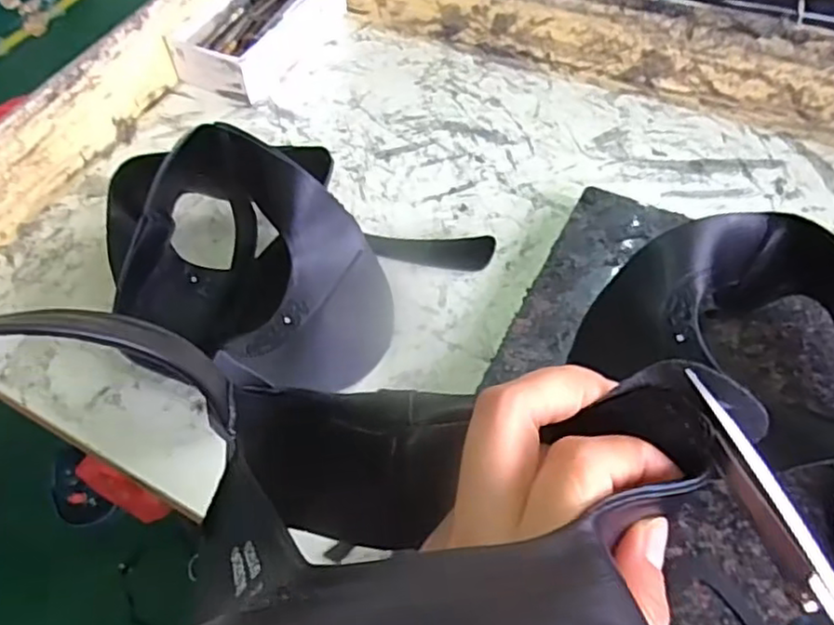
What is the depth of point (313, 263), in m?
0.41
